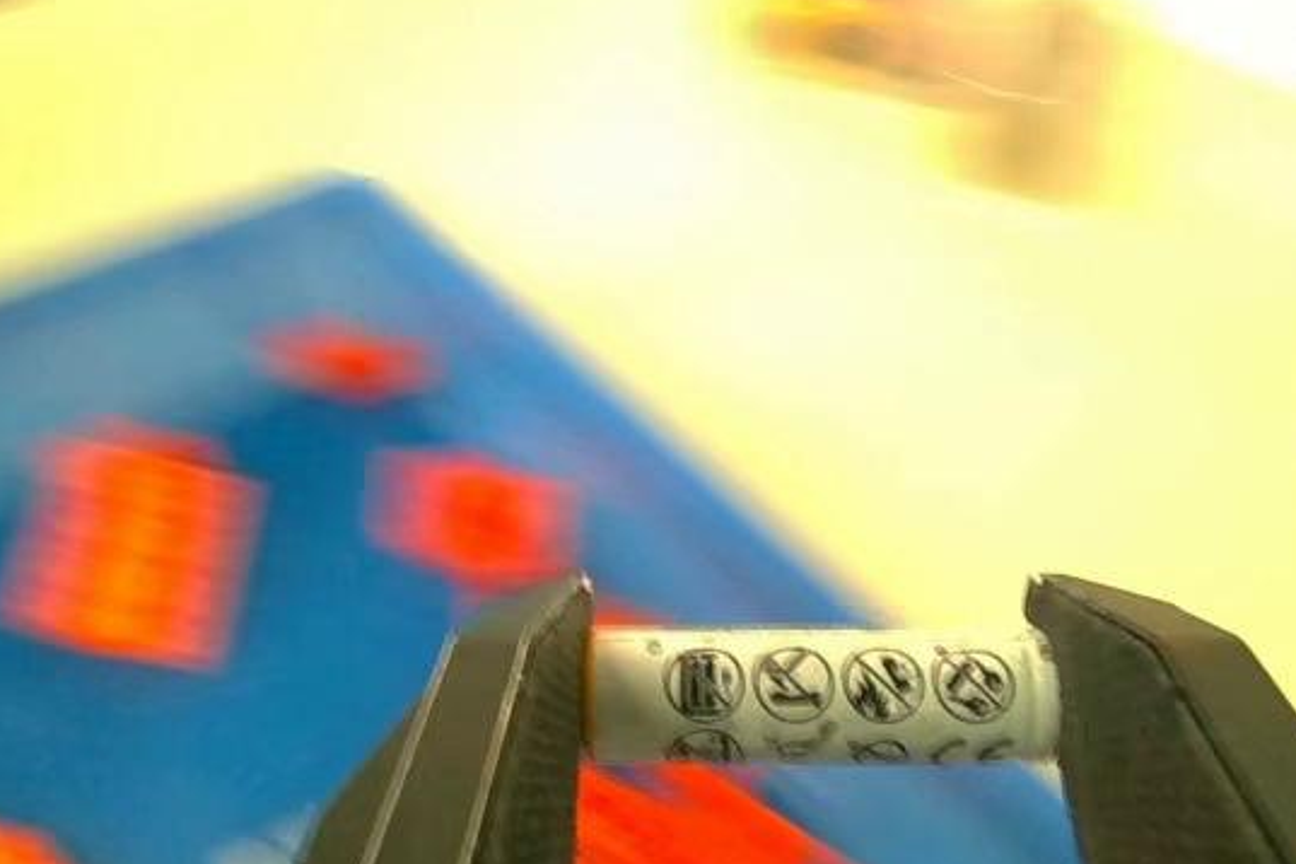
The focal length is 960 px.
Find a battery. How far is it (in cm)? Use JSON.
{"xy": [824, 696], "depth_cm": 9.3}
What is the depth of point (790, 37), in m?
0.47
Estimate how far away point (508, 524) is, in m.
0.24
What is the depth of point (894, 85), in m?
0.45
